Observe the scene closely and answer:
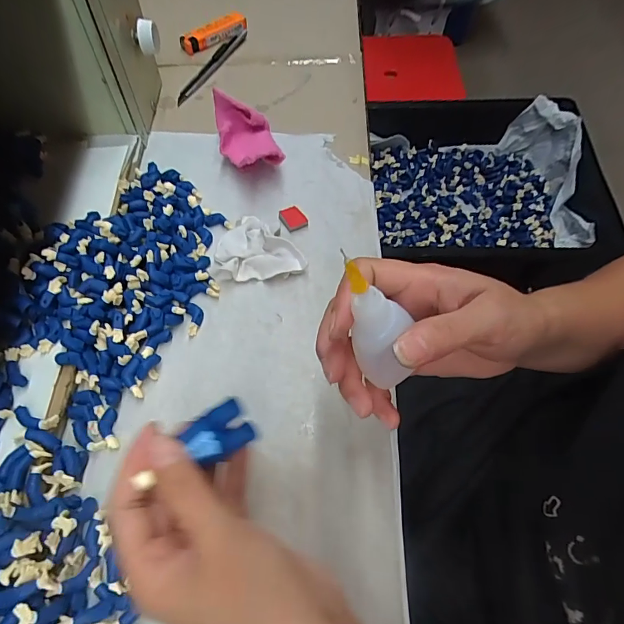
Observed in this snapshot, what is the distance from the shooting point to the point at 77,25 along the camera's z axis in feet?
1.06

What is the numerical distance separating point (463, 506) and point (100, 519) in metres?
0.29

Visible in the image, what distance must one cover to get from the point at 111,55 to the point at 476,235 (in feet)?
1.70

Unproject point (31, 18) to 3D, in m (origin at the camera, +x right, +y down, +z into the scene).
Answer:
(-0.216, -0.220, 0.322)

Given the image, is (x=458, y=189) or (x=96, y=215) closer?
(x=96, y=215)

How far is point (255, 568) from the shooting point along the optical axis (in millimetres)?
142

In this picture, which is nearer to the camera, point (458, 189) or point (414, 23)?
point (458, 189)

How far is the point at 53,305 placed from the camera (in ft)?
0.92

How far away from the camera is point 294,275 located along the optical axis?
33.4cm

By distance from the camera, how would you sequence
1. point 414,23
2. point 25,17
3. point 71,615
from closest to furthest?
point 71,615, point 25,17, point 414,23

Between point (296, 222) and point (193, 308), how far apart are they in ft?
0.39

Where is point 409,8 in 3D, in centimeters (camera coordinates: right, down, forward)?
(20.4, -65.7, 103.4)

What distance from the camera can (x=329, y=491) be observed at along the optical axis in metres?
0.25

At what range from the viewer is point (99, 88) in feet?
1.19

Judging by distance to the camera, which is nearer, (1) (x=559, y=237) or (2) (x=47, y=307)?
(2) (x=47, y=307)

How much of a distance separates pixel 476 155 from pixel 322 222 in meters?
0.50

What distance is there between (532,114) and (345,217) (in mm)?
509

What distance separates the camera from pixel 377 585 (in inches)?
8.70

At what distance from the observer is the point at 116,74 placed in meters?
0.36

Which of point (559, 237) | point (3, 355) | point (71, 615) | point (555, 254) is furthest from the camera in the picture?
point (559, 237)

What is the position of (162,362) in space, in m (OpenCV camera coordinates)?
(-0.112, 0.039, 0.288)

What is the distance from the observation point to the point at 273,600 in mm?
136

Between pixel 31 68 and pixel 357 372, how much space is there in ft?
1.24
